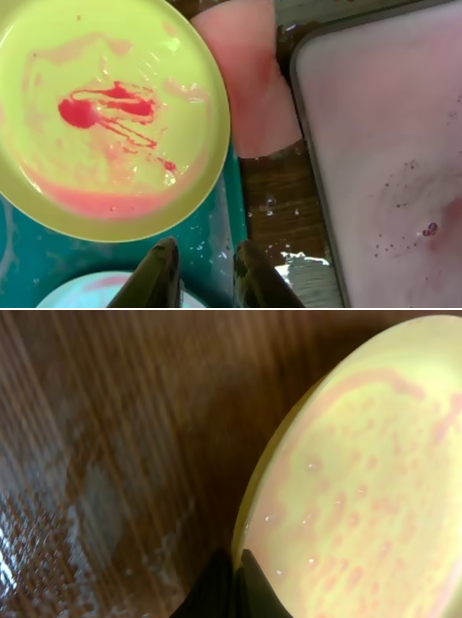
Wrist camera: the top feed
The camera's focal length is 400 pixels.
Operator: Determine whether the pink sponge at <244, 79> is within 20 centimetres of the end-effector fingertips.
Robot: Yes.
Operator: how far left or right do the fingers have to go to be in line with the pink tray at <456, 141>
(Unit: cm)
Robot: Right by 16.2 centimetres.
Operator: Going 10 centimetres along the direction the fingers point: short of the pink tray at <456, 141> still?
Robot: Yes.
